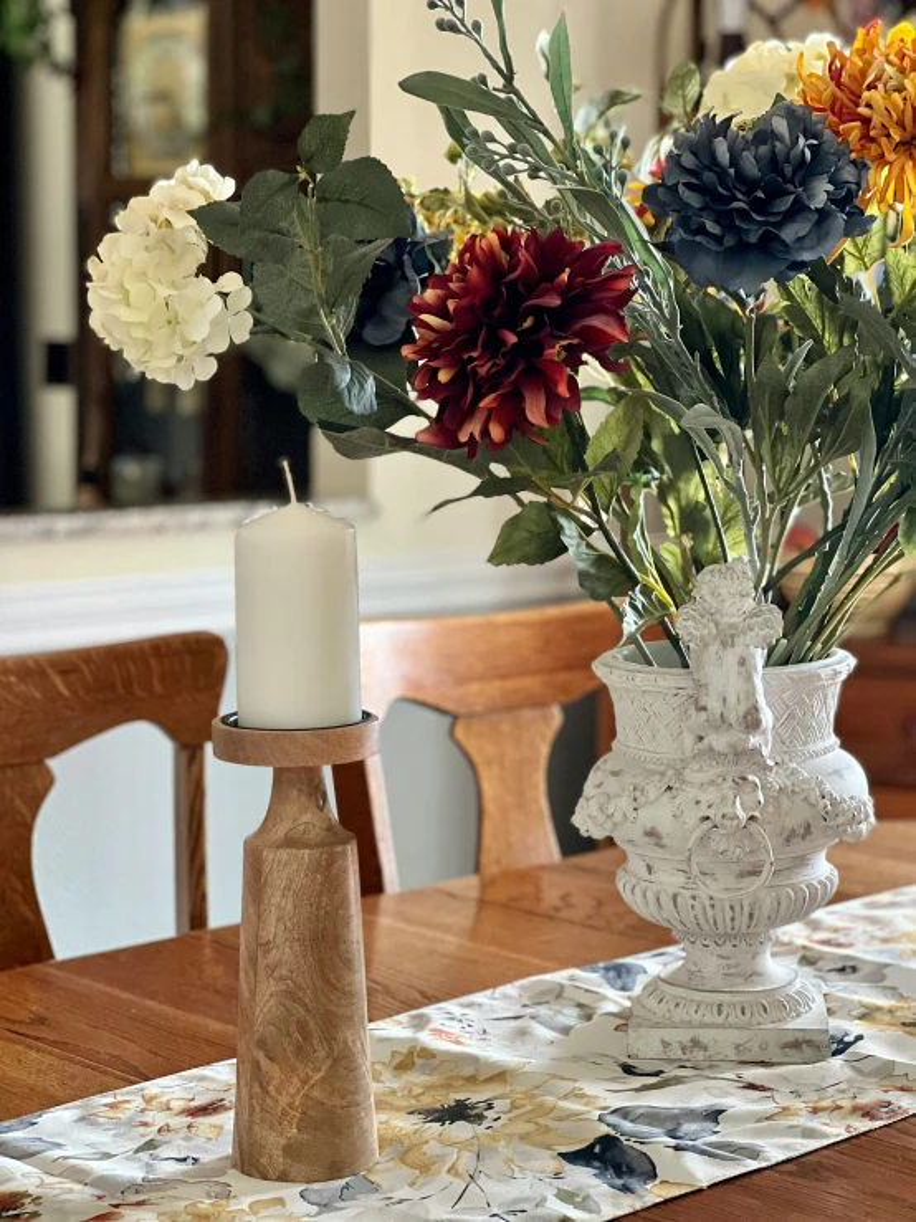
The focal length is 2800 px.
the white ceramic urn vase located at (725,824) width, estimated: 0.2 meters
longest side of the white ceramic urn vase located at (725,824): 0.4 meters
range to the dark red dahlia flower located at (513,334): 1.8 meters
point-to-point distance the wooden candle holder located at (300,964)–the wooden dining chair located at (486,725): 1.2 meters
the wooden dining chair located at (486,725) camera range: 3.0 meters
